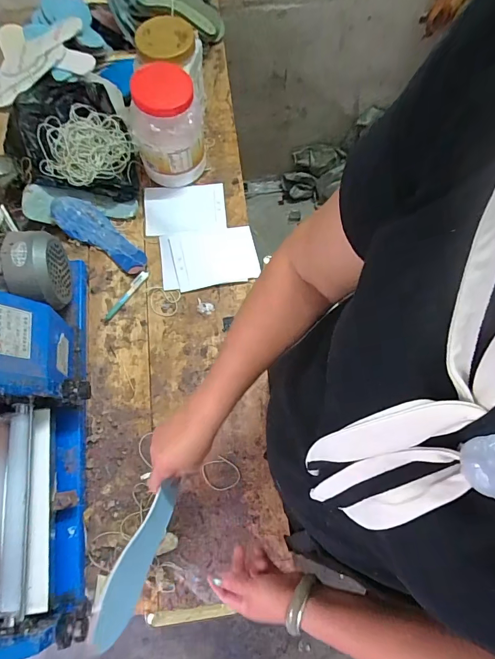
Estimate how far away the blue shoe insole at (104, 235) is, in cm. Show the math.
Endpoints: (51, 202), (146, 263)
Physical size ≈ 24.2 cm
Apparent size = √((146 − 51)² + (263 − 202)²) = 113 px
Focal length ≈ 380 px
Depth = focal length × physical size ÷ apparent size = 380 × 24.2 ÷ 113 = 81.4 cm
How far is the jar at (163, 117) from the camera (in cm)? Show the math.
Endpoints: (163, 62), (171, 188)
Physical size ≈ 26.3 cm
Apparent size = √((171 − 163)² + (188 − 62)²) = 126 px
Depth = focal length × physical size ÷ apparent size = 380 × 26.3 ÷ 126 = 79.3 cm
